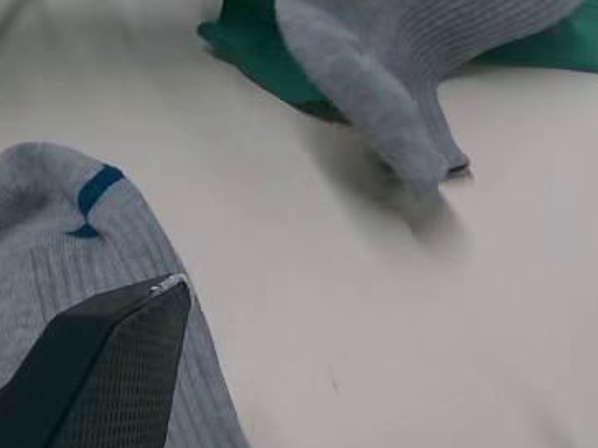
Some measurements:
Is point (x=386, y=28) or is point (x=284, y=404) the farther one from the camera?
point (x=386, y=28)
Estimate, in the real 3D scene, the distance from point (x=386, y=28) to point (x=452, y=238). (Unit: m)
0.084
For point (x=383, y=432) and point (x=452, y=238), which is farther from the camera?
point (x=452, y=238)
the depth at point (x=205, y=346)? (Unit: m)
0.173
Between point (x=527, y=56) and point (x=272, y=201), which is nearer the lens?
point (x=272, y=201)
